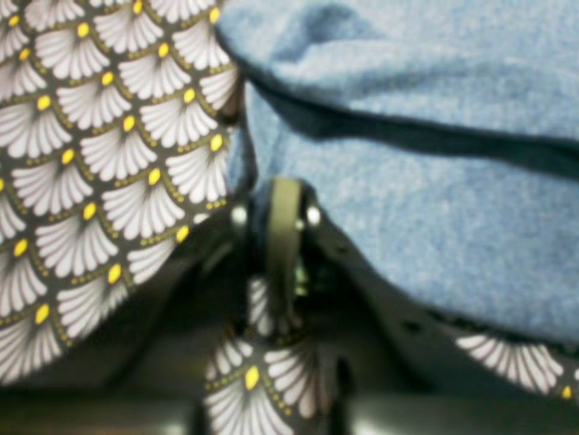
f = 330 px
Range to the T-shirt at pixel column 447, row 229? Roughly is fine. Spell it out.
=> twelve centimetres
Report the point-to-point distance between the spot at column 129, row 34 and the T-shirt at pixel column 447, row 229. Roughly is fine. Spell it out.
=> sixteen centimetres
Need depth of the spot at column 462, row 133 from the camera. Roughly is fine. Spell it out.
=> thirteen centimetres
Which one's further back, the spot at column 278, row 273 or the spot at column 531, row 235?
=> the spot at column 531, row 235
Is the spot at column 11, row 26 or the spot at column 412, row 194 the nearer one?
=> the spot at column 412, row 194
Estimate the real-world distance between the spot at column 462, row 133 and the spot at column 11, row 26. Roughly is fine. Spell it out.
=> twenty-one centimetres
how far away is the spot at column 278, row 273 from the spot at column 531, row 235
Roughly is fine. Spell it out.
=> nine centimetres
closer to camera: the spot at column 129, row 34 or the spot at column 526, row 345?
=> the spot at column 526, row 345
